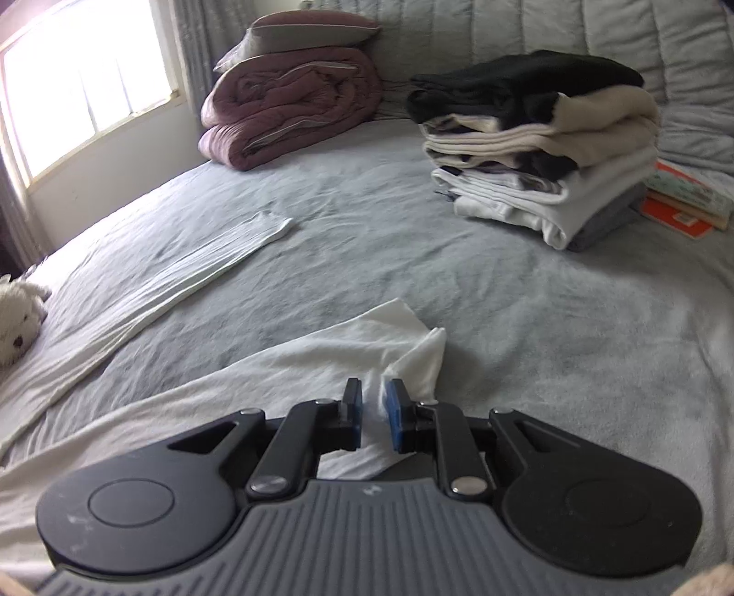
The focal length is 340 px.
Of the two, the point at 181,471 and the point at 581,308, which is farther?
the point at 581,308

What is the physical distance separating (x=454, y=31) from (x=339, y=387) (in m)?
0.82

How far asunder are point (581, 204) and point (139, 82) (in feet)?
9.32

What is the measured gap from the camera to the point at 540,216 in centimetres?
22.0

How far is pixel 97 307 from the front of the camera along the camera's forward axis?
0.37m

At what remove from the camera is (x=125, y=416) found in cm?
18.5

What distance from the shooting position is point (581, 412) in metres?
0.13

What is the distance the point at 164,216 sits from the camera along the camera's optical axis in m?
0.68

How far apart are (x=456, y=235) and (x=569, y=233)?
0.10m

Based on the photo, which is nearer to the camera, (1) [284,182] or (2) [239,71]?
(1) [284,182]

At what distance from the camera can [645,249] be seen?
0.682 feet

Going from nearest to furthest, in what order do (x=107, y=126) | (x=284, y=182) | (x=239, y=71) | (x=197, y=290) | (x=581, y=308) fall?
(x=581, y=308) < (x=197, y=290) < (x=284, y=182) < (x=239, y=71) < (x=107, y=126)

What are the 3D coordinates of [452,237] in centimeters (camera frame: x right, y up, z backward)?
(7.3, 5.9, -28.8)

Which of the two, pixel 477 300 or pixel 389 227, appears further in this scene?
pixel 389 227

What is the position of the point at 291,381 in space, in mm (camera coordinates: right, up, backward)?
(-44, -44, -186)

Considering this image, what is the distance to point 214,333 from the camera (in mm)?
253

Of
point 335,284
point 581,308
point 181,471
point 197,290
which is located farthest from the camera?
point 197,290

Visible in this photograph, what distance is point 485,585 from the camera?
0.106ft

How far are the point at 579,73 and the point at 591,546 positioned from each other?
0.29 m

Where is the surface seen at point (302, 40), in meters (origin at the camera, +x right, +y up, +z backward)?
(-0.186, 0.737, -0.730)

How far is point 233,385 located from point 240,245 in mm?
232

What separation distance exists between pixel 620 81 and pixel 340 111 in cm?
83.7

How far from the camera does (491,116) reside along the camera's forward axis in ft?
0.68
